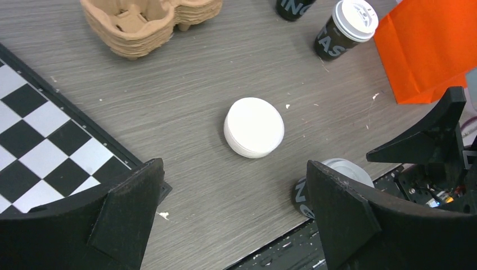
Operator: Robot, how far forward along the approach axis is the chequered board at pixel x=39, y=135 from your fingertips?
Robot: 0.108 m
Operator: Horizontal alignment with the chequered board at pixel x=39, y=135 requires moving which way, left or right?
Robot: Left
